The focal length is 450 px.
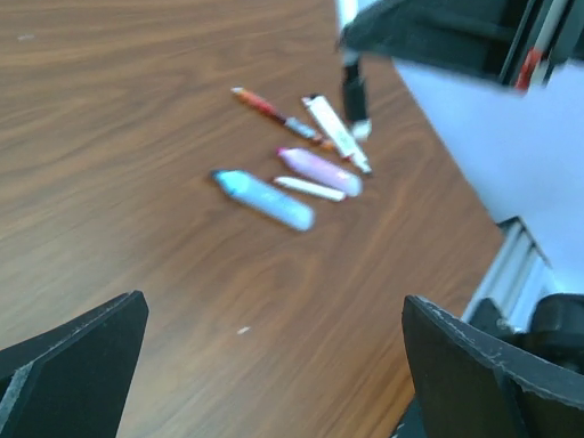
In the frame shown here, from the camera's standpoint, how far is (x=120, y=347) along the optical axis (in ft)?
0.42

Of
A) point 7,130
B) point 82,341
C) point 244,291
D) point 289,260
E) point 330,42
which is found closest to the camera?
point 82,341

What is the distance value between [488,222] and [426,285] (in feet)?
0.67

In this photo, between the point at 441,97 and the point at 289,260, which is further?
the point at 441,97

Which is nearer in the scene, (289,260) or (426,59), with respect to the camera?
(426,59)

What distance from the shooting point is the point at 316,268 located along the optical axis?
41.2 cm

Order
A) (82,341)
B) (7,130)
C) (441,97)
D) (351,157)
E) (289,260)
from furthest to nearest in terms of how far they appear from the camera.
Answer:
(441,97) → (351,157) → (289,260) → (7,130) → (82,341)

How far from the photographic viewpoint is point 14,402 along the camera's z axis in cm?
8.0

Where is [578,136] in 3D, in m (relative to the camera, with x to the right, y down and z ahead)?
(0.382, -0.110, 0.586)

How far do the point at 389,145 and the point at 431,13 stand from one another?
1.121ft

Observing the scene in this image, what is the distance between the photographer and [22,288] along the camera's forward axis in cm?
26.7

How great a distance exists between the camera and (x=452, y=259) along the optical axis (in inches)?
21.62

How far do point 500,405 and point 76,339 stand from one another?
9.2 cm

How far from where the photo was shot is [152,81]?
0.38 meters

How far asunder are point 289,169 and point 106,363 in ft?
1.10

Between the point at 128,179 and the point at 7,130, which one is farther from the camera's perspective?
the point at 128,179

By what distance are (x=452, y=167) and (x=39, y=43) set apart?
20.30 inches

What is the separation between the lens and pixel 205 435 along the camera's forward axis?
298 millimetres

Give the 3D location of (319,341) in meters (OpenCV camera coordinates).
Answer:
(0.024, 0.107, 0.384)

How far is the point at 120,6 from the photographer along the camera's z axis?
15.31 inches

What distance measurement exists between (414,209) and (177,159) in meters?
0.30

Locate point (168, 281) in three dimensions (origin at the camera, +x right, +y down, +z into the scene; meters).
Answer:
(-0.090, 0.045, 0.324)

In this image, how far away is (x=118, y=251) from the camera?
0.31 meters
